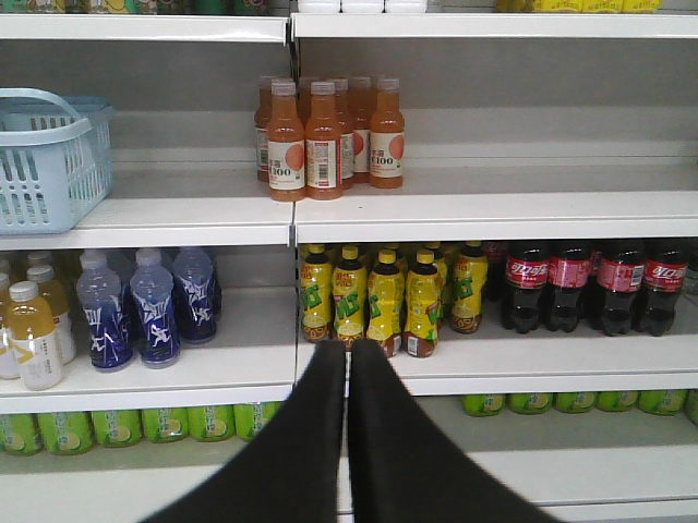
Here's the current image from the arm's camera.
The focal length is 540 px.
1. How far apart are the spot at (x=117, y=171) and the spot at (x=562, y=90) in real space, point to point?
934 millimeters
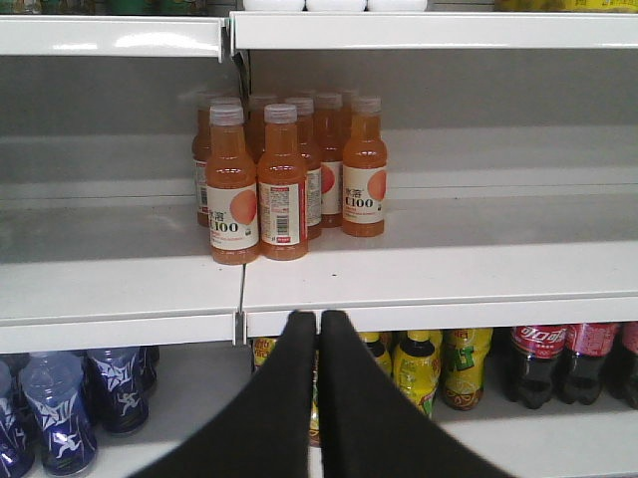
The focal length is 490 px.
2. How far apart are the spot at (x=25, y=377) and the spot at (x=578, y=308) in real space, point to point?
682 millimeters
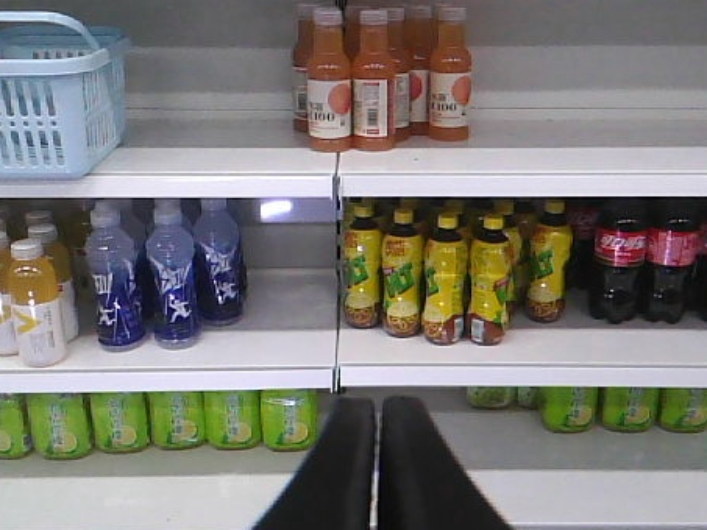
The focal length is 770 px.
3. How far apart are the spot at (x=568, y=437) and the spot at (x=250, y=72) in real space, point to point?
861 millimeters
